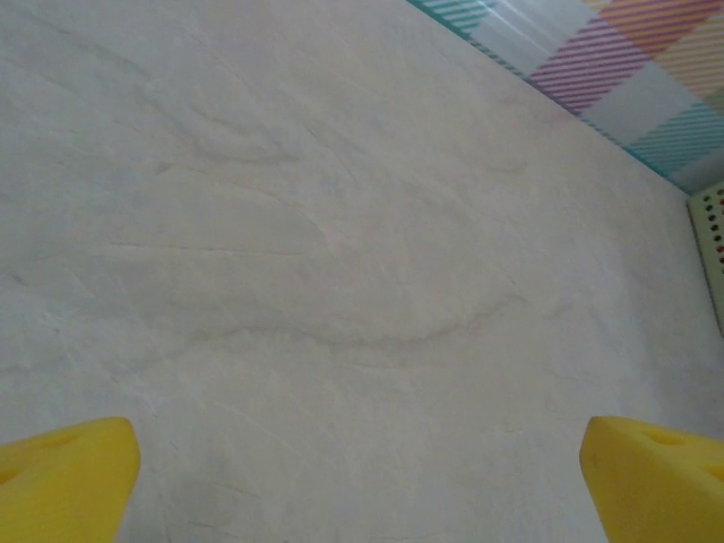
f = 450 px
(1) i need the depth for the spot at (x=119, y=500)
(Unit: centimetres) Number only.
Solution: 8.8
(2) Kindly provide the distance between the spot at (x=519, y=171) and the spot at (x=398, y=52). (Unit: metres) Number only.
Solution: 0.152
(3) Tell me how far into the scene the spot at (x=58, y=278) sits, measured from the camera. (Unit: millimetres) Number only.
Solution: 198
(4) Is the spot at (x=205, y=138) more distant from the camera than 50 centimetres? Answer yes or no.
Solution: no
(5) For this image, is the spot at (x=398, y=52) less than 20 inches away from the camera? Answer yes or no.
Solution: yes
